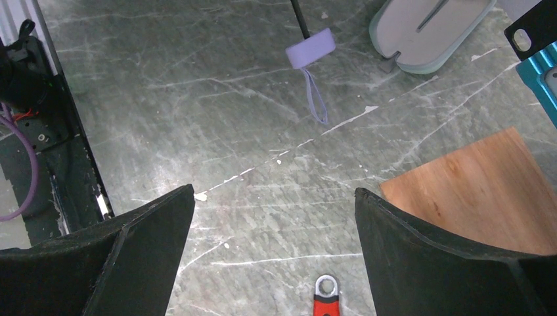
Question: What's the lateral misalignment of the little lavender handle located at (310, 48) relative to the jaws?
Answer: Right by 32 millimeters

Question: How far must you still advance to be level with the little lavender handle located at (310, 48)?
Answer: Approx. 191 millimeters

